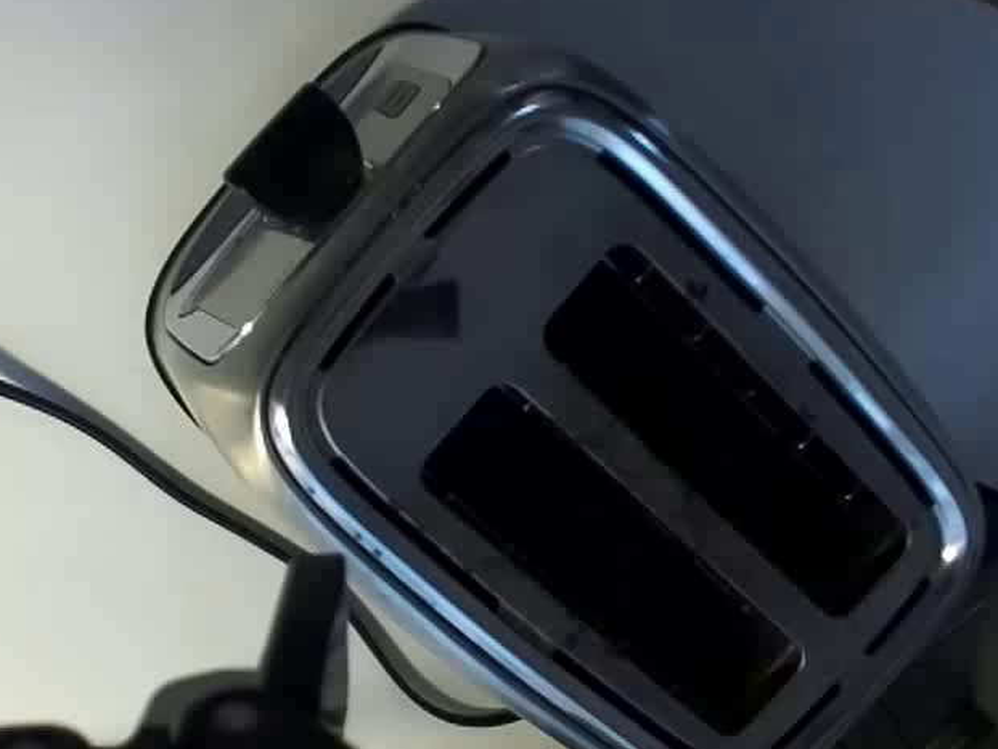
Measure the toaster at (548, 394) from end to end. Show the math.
True size ≈ 25.5 cm
Edge pixels: (265, 125), (870, 700)
Size in the image = √((870 − 265)² + (700 − 125)²) = 835 px
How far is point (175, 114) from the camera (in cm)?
44.3
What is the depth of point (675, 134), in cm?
31.9
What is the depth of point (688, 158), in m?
0.318
